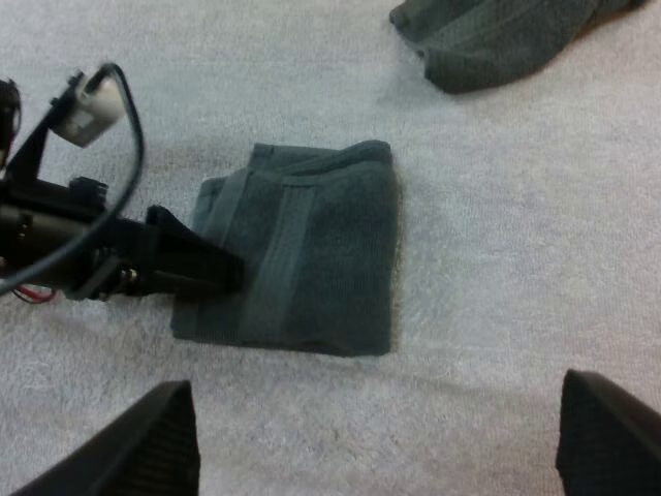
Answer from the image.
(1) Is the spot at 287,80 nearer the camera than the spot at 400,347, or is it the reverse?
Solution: spot at 400,347
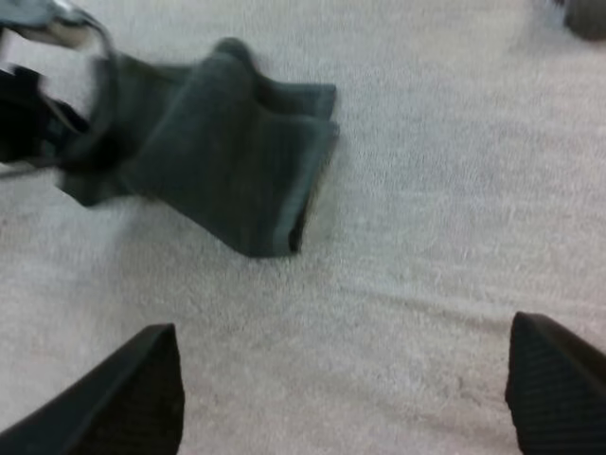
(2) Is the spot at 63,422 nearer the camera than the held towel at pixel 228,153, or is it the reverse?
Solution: spot at 63,422
